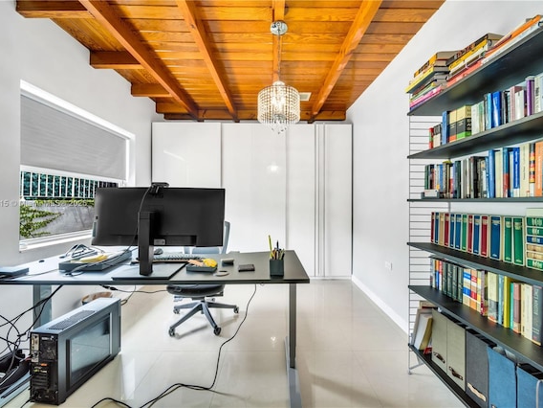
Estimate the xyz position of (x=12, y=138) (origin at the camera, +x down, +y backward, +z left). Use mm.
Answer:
(-487, -1929, 1918)

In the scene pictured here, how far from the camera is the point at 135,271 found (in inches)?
62.3

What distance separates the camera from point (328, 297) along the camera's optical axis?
3.43 meters

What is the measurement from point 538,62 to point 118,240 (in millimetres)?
2378

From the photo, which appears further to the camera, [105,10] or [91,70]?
[91,70]

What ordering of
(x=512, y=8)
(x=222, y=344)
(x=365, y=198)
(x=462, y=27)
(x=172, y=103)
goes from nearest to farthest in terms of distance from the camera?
1. (x=512, y=8)
2. (x=462, y=27)
3. (x=222, y=344)
4. (x=365, y=198)
5. (x=172, y=103)

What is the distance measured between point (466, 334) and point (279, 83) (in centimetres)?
235

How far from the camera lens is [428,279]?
221 centimetres

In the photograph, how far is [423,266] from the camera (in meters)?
2.29

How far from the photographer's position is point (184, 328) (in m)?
2.55

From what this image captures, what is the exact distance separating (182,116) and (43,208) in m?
2.72

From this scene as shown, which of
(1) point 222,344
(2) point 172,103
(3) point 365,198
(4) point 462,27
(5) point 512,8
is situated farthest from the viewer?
(2) point 172,103

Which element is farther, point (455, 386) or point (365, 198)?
point (365, 198)

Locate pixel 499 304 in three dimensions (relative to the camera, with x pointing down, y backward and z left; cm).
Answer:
(50, -132, -115)

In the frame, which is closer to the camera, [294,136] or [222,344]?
[222,344]

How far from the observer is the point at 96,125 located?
306 cm

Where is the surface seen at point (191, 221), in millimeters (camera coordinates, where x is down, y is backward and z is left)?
(109, -1611, 493)

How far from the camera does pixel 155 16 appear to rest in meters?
2.21

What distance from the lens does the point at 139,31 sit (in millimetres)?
2390

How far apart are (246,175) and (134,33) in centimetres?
227

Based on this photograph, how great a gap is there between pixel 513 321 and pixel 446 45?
1912mm

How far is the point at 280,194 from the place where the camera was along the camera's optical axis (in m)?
4.18

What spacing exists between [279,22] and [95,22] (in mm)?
1642
